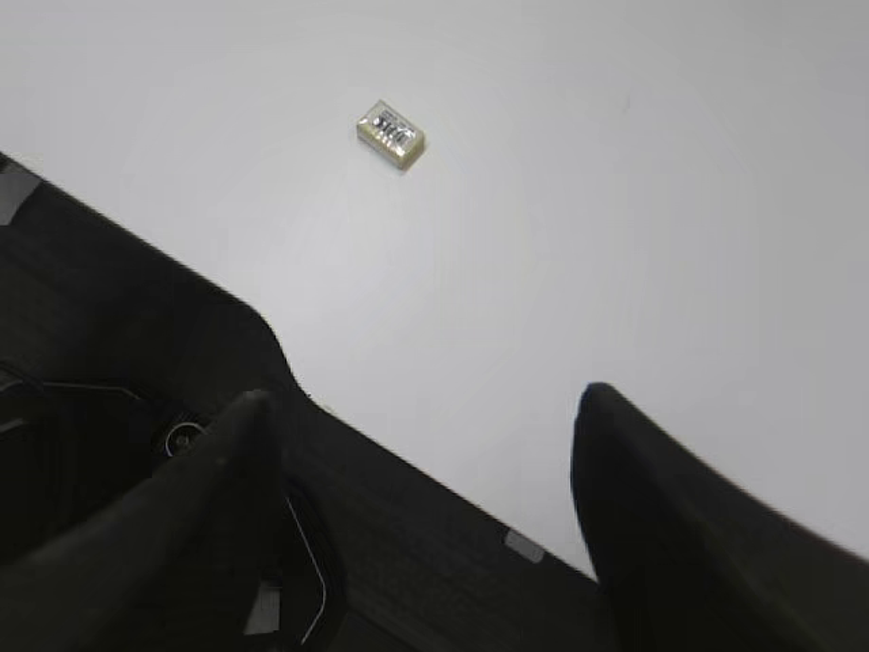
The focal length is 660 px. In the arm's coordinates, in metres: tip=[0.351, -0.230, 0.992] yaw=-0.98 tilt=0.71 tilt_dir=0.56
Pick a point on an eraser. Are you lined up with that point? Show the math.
Eraser: pixel (390, 132)
Spot straight below the gripper: (412, 473)
Gap right in the image ≈ -0.010 m
Gap up in the image ≈ 0.173 m
Image right, in the arm's axes = (cos(yaw), sin(yaw)) = (cos(-0.98), sin(-0.98)) = (0.557, -0.830)
Image up, in the arm's axes = (-sin(yaw), cos(yaw)) = (0.830, 0.557)
Move = gap right * image right + gap up * image up = -0.010 * (0.557, -0.830) + 0.173 * (0.830, 0.557) = (0.138, 0.105) m
Target = tip + move = (0.351, -0.230) + (0.138, 0.105) = (0.489, -0.125) m
Length of the move = sqrt(0.138^2 + 0.105^2) = 0.173 m
Lined up (within 0.02 m)? 0.173 >= 0.02, so no
